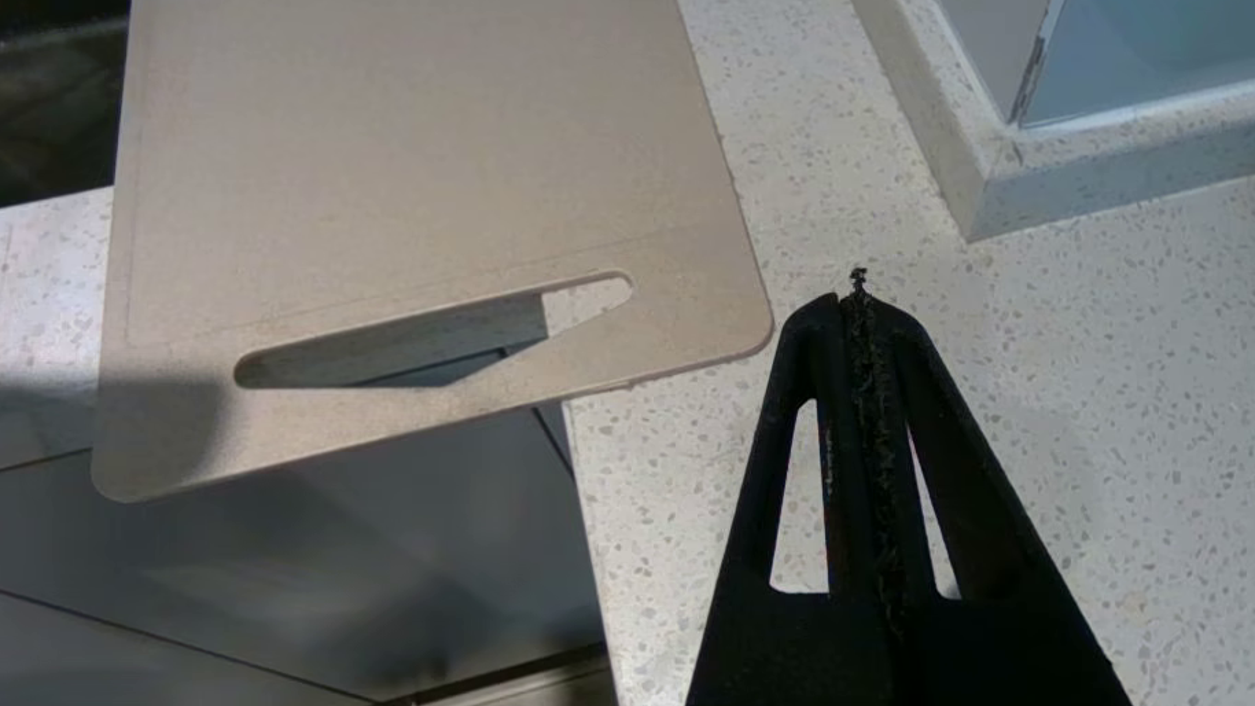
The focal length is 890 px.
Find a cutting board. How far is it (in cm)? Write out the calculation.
Pixel: (418, 149)
Endpoints: (115, 186), (690, 51)
Apparent span = √((690 − 115)² + (186 − 51)²) = 591 px
True span ≈ 25.0 cm
Distance = focal length × true span / apparent span = 890 × 25.0 / 591 = 37.6 cm
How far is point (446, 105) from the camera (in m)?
0.389
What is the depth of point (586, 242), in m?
0.354
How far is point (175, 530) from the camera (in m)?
0.465
